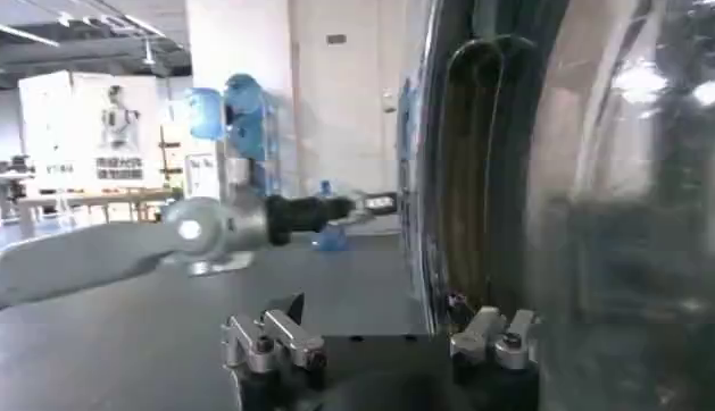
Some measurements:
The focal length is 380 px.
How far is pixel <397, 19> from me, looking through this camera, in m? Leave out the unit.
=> 3.13
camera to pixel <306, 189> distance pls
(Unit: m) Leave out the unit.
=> 3.35
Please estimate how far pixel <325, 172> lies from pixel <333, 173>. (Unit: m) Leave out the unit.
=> 0.07
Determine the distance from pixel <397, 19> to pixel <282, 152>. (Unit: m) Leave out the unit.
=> 1.47
